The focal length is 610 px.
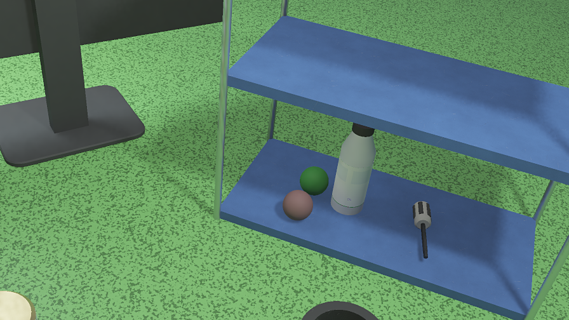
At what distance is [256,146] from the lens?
1.018 metres

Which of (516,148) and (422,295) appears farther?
(422,295)

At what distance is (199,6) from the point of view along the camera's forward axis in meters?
1.017

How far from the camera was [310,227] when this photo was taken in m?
0.856

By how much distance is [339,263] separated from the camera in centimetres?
82.7

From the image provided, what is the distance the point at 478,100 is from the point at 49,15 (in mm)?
593

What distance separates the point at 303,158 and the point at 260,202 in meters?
0.133

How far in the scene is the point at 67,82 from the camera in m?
0.936

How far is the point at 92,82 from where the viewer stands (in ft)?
3.691

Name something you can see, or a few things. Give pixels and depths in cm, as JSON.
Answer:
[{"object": "ball", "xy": [314, 180], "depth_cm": 88.4}, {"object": "screwdriver", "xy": [422, 221], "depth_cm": 86.3}, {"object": "bottle", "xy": [354, 171], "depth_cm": 83.7}]

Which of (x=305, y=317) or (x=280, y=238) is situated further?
(x=280, y=238)

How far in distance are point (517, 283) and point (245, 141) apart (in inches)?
18.66

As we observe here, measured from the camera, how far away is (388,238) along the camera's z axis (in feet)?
2.805

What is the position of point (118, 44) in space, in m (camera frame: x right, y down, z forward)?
(-0.338, -0.234, 1.249)

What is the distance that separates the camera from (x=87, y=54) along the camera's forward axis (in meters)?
1.205

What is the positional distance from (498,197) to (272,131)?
37.6 cm

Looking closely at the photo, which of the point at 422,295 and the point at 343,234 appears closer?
the point at 422,295

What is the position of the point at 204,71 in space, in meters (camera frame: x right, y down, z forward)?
(-0.157, -0.173, 1.199)
